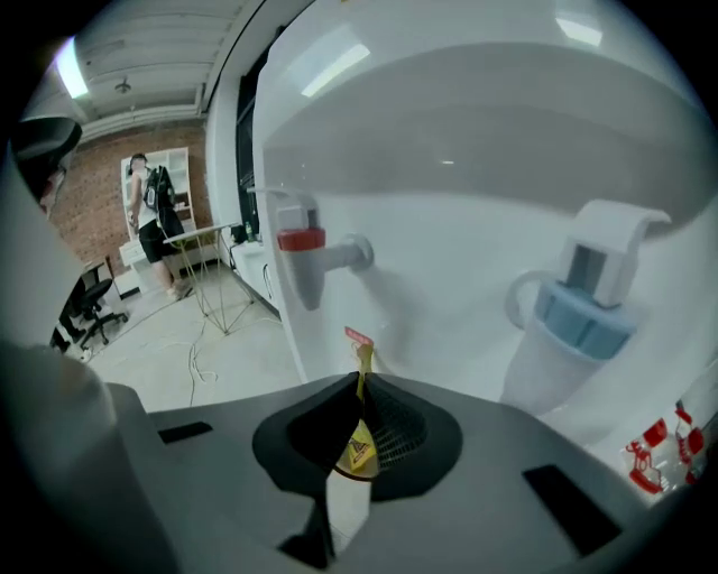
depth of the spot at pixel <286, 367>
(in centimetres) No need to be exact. 89 cm.
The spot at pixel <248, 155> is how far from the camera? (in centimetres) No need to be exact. 153 cm.
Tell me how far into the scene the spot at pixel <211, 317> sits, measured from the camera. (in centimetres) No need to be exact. 121 cm.
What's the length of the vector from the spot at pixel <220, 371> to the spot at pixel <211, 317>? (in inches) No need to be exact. 26 in.
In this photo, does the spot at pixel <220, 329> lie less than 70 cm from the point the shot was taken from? No.
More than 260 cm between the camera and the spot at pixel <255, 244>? No.
